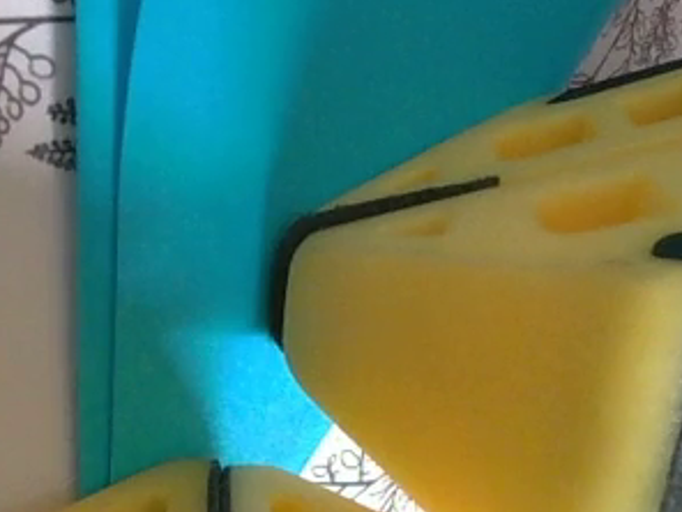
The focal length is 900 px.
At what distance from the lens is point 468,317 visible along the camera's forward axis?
7.5 centimetres

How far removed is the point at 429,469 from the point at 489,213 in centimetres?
2.3

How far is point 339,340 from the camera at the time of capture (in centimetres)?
8.7

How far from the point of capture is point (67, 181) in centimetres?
7.4

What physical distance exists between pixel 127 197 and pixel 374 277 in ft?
0.07

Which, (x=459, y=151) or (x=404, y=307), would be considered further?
(x=459, y=151)

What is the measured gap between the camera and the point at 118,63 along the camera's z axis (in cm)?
7.2

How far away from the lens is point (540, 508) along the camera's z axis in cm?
7.5

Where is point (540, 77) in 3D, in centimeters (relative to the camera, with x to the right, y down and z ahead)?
(2.5, -2.3, 11.6)

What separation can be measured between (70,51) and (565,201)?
4.5 centimetres

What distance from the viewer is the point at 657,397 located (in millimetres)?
68

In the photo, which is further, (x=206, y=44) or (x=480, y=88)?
(x=480, y=88)

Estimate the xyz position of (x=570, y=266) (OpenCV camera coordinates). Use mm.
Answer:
(16, 1, 69)

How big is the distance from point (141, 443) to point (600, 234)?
0.05 m

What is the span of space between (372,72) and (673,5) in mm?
65

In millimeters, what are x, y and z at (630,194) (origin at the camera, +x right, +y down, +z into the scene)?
(25, -5, 82)

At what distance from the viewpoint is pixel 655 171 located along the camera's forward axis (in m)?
0.08

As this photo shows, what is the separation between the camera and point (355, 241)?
84 mm

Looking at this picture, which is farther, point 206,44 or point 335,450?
point 335,450

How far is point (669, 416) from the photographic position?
0.223 feet

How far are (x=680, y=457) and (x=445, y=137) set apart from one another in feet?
0.15
